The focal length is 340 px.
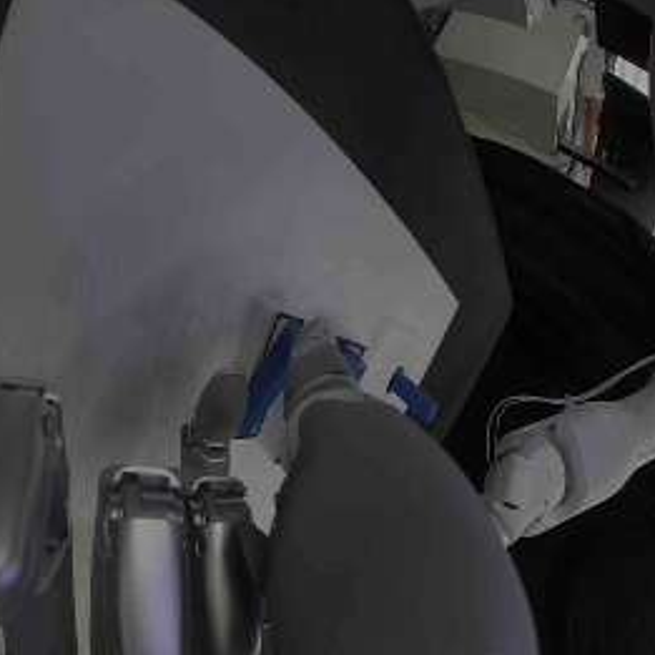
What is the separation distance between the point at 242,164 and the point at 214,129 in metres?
0.017

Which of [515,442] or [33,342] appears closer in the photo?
[33,342]

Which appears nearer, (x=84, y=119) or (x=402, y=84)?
(x=84, y=119)

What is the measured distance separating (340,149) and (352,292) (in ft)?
0.233

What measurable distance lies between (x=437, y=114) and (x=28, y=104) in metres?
0.237

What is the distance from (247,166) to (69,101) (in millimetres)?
69

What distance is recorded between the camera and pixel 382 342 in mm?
263

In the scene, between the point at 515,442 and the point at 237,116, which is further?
the point at 515,442

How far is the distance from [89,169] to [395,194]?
6.95 inches

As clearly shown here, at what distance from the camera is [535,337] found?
1287 mm

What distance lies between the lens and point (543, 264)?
1332 mm

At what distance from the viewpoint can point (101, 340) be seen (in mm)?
102

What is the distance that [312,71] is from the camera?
140 millimetres

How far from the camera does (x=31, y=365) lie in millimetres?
83

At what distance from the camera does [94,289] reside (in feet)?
0.315

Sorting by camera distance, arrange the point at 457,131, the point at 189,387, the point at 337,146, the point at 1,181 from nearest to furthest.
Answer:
the point at 1,181
the point at 189,387
the point at 337,146
the point at 457,131

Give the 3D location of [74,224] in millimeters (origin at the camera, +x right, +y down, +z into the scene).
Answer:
(-75, -30, 85)

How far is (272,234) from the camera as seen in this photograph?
0.493ft

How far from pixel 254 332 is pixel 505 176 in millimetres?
1651

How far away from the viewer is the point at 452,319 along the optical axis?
39.9 cm

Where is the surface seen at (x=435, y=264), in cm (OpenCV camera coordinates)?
(9.6, -4.7, 30.2)

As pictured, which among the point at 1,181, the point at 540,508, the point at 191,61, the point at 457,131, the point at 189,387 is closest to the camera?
the point at 1,181

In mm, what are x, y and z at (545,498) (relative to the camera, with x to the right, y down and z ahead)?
(293, 155, 375)
